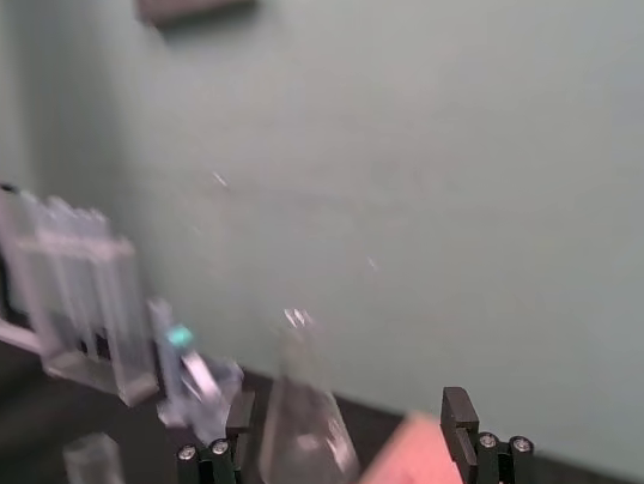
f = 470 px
distance camera pixel (121, 225)
I need it in millimetres. Leave out the unit.
=> 1121
From the viewpoint of this shot, is pixel (437, 255) under 1000mm away? Return a boolean.
=> true
i need the depth for pixel (177, 442)
I need it in millimetres. Leave out the unit.
=> 480
